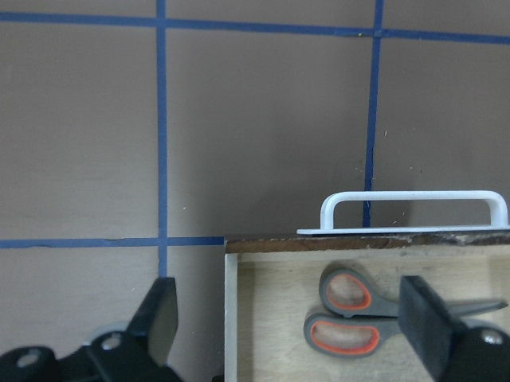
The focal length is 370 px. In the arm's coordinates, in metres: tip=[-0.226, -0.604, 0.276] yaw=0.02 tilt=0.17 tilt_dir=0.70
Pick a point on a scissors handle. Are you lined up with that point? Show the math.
Scissors handle: pixel (343, 337)
Where the gripper would land: (246, 199)
Gap right in the image ≈ 0.079 m
Gap up in the image ≈ -0.115 m
Image right, in the arm's axes = (cos(yaw), sin(yaw)) = (cos(0.02), sin(0.02)) = (1.000, 0.020)
Image up, in the arm's axes = (-sin(yaw), cos(yaw)) = (-0.020, 1.000)
Move = gap right × image right + gap up × image up = 0.079 × (1.000, 0.020) + (-0.115) × (-0.020, 1.000) = (0.081, -0.113) m
New position = tip + move = (-0.226, -0.604) + (0.081, -0.113) = (-0.145, -0.717) m
Distance to move = √(0.081² + (-0.113)²) = 0.139 m
Lined up (within 0.02 m)? 0.139 ≥ 0.02, so no
